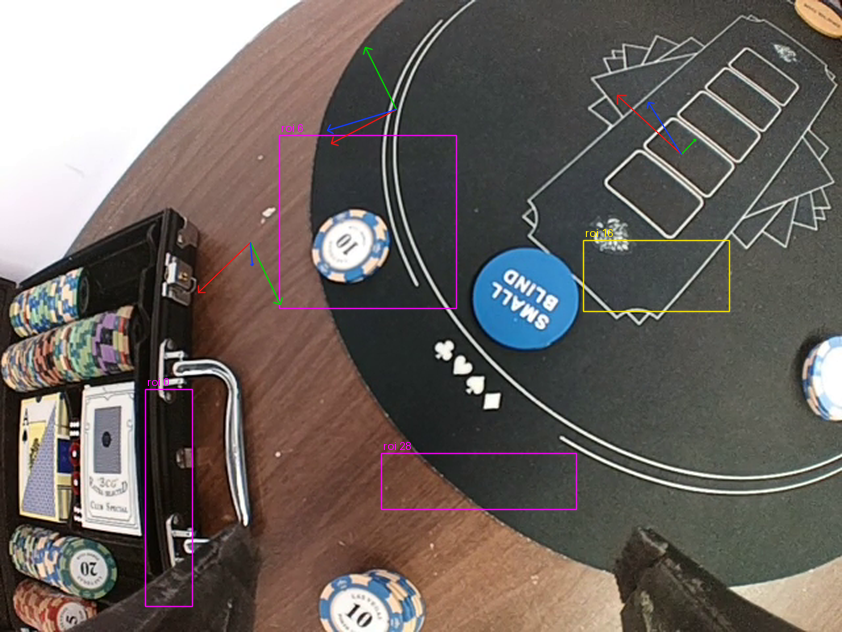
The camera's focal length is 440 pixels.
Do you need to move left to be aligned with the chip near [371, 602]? Yes
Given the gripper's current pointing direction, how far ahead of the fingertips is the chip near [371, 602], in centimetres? 4.0 centimetres
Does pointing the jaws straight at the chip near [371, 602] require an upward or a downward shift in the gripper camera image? Down
